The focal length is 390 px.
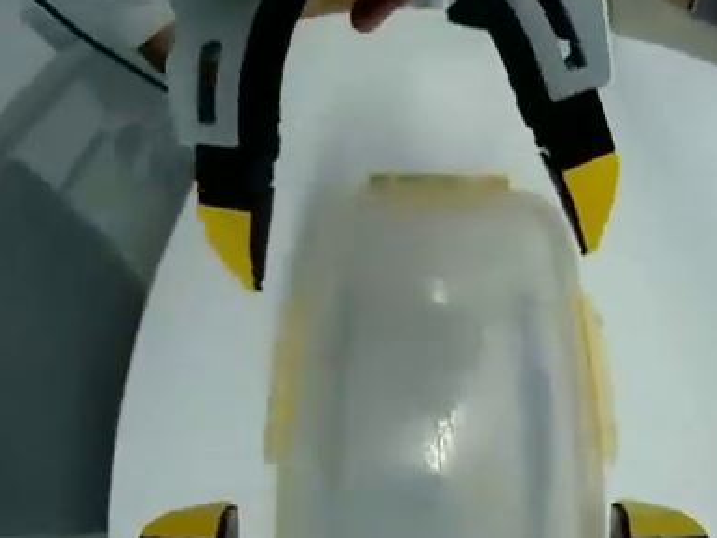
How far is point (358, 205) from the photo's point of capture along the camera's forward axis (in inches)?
10.51

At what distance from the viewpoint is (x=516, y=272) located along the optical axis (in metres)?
0.222

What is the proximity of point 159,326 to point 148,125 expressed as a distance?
18.2 cm

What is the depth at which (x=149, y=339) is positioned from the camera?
0.240 meters

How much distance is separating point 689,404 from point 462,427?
14.1 cm

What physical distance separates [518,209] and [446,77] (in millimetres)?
178

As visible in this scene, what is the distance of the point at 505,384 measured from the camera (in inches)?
7.41

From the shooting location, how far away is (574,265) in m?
0.219

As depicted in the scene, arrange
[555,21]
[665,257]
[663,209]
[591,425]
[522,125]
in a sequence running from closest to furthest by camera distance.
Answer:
1. [555,21]
2. [591,425]
3. [665,257]
4. [663,209]
5. [522,125]

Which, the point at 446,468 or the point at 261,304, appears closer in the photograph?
the point at 446,468

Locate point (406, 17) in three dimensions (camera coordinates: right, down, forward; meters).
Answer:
(0.049, -0.334, 0.443)

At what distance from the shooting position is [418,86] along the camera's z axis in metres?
0.340

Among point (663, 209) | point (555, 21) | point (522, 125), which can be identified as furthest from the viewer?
point (522, 125)

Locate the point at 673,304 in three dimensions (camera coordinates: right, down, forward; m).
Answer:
(0.199, 0.016, 0.193)

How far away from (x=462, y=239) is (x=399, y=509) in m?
0.161

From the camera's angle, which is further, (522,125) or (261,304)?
(522,125)

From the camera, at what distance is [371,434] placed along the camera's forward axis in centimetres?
18.7

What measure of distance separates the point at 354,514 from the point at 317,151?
0.255 metres

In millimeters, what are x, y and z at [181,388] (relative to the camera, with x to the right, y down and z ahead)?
(-111, 68, 218)

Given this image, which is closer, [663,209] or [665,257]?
[665,257]

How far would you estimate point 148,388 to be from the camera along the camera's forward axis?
22.1 centimetres

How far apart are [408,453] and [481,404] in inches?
1.76

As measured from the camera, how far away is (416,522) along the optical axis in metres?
0.159
